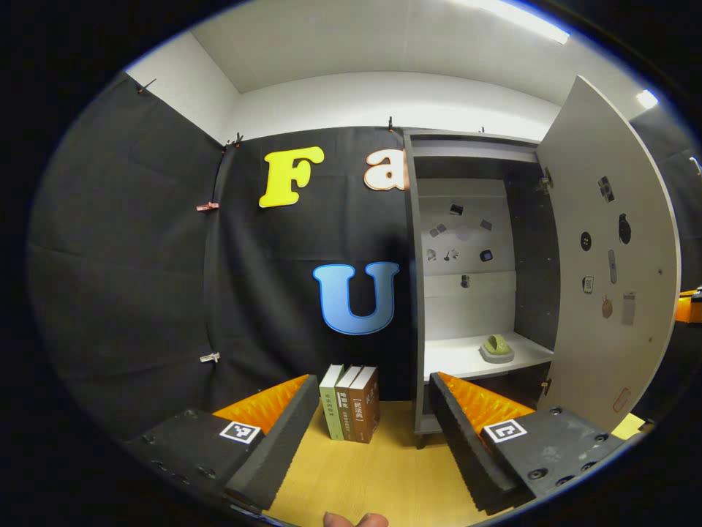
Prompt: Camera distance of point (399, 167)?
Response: Roughly 92.5 centimeters.

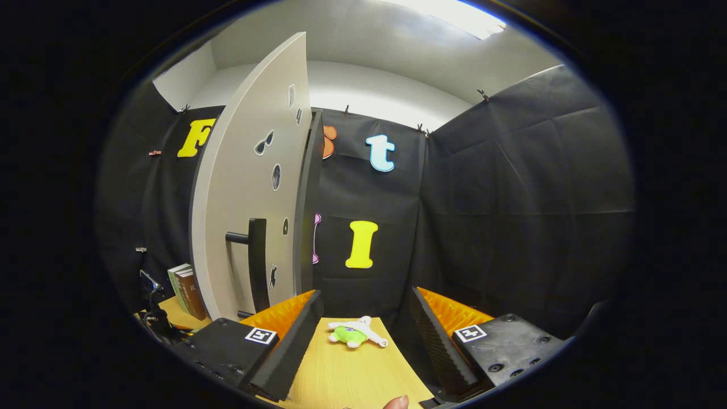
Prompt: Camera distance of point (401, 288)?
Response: Roughly 105.5 centimeters.

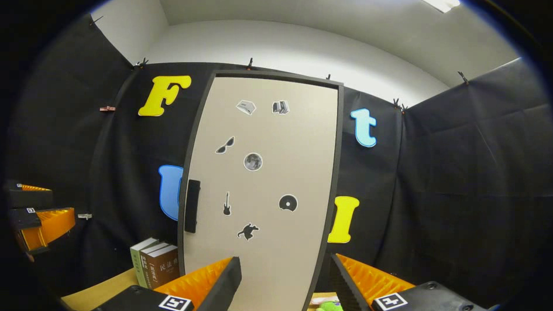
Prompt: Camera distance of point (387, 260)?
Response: Roughly 72.2 centimeters.

